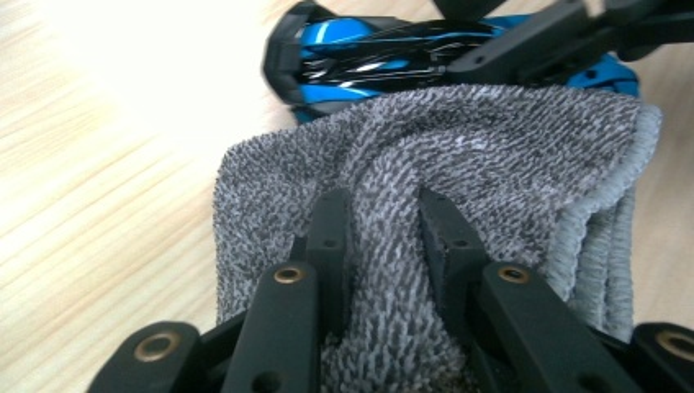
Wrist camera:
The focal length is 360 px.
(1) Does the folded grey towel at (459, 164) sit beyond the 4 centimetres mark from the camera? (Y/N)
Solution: Y.
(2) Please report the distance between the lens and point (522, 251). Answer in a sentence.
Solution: From the viewpoint of this photo, point (522, 251) is 8.4 centimetres away.
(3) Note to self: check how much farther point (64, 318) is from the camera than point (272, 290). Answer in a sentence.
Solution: From the viewpoint, point (64, 318) is farther than point (272, 290) by approximately 5.4 centimetres.
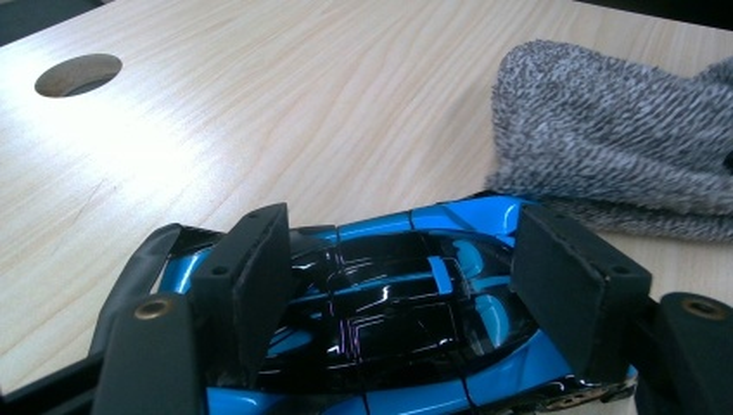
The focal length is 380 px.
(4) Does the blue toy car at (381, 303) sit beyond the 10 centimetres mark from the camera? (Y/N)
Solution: N.
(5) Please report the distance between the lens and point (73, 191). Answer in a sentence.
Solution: From the viewpoint of this photo, point (73, 191) is 17.2 centimetres away.
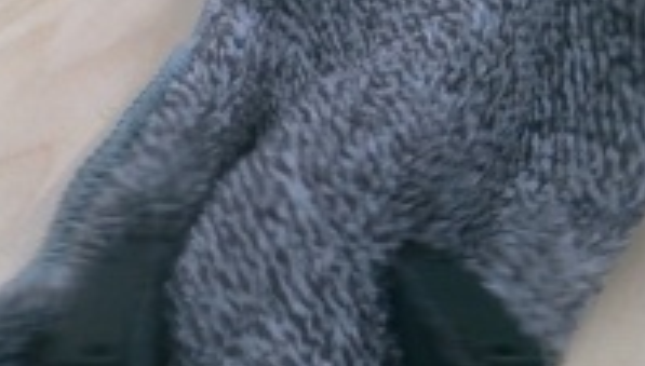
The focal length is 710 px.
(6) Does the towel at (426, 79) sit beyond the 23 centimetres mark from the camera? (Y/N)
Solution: N.
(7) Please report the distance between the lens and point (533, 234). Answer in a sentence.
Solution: From the viewpoint of this photo, point (533, 234) is 11.1 centimetres away.
